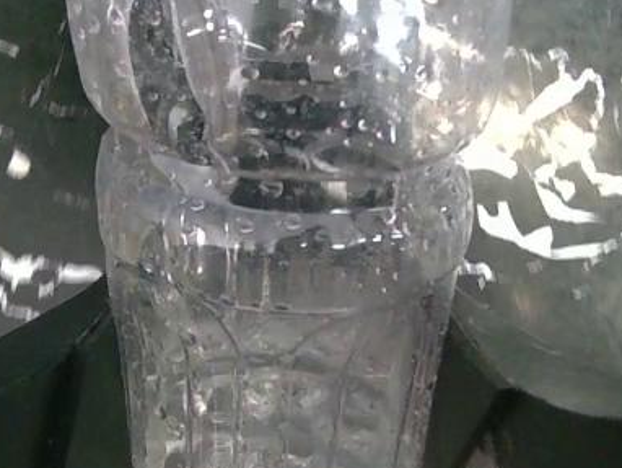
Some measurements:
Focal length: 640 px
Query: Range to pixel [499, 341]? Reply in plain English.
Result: The depth is 9.5 cm.
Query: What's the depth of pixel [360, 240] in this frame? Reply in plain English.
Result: The depth is 8.9 cm.
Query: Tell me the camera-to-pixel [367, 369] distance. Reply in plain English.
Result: Depth: 9.7 cm.
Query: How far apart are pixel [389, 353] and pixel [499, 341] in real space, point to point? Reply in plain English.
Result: 1.6 cm
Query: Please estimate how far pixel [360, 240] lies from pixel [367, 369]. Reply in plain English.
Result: It's about 2.1 cm.
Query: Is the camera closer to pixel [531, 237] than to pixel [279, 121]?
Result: Nope
